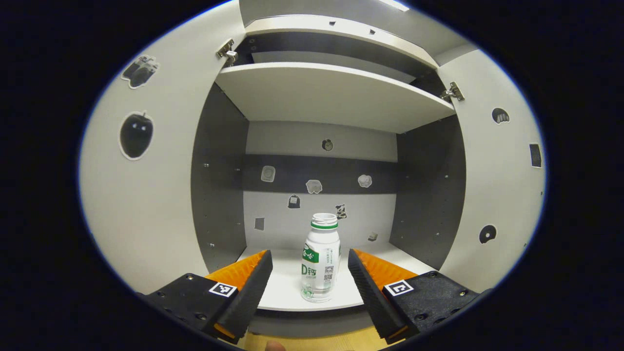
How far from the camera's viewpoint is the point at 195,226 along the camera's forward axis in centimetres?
17.4

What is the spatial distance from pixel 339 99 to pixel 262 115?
0.730 ft

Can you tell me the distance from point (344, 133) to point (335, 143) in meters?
0.05

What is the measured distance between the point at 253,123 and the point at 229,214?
0.31 meters

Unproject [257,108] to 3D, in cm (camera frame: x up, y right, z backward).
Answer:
(19.5, -13.4, -33.9)

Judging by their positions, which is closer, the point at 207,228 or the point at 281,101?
the point at 207,228

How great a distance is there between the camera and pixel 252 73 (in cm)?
19.0

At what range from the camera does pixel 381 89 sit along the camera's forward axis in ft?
0.73

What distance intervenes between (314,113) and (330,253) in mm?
363

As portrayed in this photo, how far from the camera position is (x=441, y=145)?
27.8cm

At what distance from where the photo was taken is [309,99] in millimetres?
296

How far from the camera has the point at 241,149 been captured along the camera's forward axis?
398 millimetres

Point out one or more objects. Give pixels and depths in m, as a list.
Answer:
- bottle (321, 258): 0.191 m

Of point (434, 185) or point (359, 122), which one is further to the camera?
point (359, 122)

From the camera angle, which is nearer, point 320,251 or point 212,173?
point 320,251

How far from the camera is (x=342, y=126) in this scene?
1.533 feet

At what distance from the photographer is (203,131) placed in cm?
19.4

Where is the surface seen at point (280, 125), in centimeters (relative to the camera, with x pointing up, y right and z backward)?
(18.1, -9.4, -44.5)
